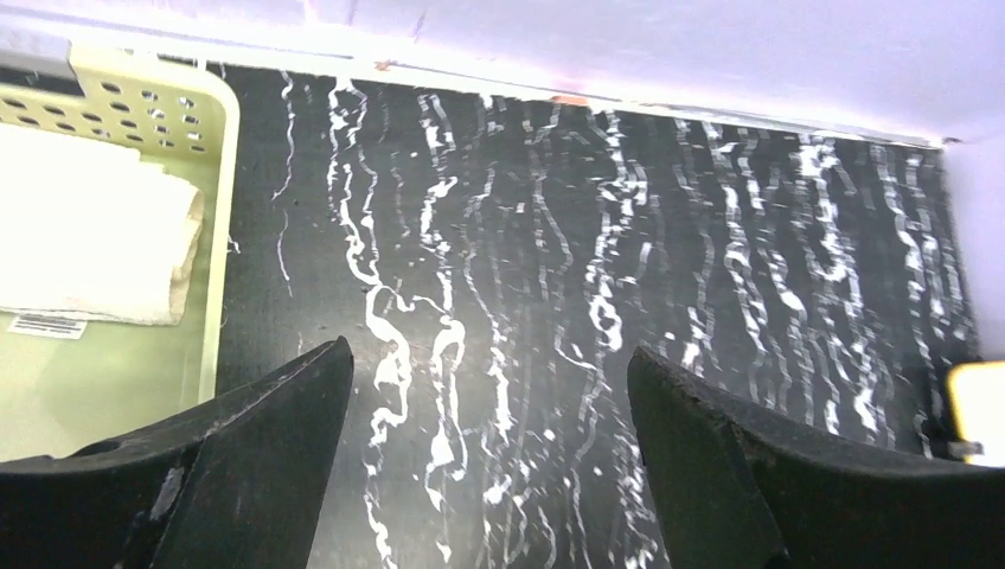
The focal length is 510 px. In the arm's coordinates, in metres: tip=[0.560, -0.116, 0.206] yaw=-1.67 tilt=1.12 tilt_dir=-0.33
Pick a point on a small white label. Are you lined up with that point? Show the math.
Small white label: pixel (50, 326)
Spot straight below the gripper: (363, 374)
Gap right in the picture ≈ -0.159 m
Gap up in the picture ≈ 0.021 m
Picture right, in the arm's axes = (cos(yaw), sin(yaw)) = (cos(-1.67), sin(-1.67)) = (-0.099, -0.995)
Picture up, in the arm's axes = (-sin(yaw), cos(yaw)) = (0.995, -0.099)
Move = gap right · picture right + gap up · picture up = -0.159 · (-0.099, -0.995) + 0.021 · (0.995, -0.099) = (0.037, 0.156) m
Goal = tip + move = (0.560, -0.116) + (0.037, 0.156) = (0.597, 0.040) m
Length of the move = √(0.037² + 0.156²) = 0.160 m
Lined up (within 0.02 m)? 0.160 ≥ 0.02, so no
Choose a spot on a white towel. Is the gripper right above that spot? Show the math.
White towel: pixel (98, 216)
Spot straight below the gripper: (363, 374)
Gap right in the picture ≈ -0.131 m
Gap up in the picture ≈ 0.066 m
Picture right, in the arm's axes = (cos(yaw), sin(yaw)) = (cos(-1.67), sin(-1.67)) = (-0.099, -0.995)
Picture up, in the arm's axes = (-sin(yaw), cos(yaw)) = (0.995, -0.099)
Move = gap right · picture right + gap up · picture up = -0.131 · (-0.099, -0.995) + 0.066 · (0.995, -0.099) = (0.079, 0.124) m
Goal = tip + move = (0.560, -0.116) + (0.079, 0.124) = (0.639, 0.008) m
Length of the move = √(0.079² + 0.124²) = 0.147 m
Lined up (within 0.02 m)? 0.147 ≥ 0.02, so no
